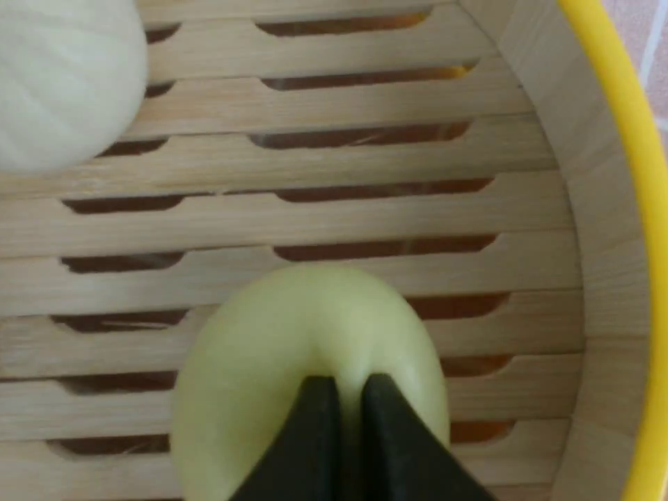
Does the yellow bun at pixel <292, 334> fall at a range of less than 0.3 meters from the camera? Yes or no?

Yes

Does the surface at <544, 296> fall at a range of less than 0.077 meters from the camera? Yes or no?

No

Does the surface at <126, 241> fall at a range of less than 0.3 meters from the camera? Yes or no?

Yes

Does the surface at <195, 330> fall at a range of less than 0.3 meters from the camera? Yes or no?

Yes

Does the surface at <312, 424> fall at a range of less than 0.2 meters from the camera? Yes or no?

Yes

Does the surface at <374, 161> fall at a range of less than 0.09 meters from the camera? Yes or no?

No

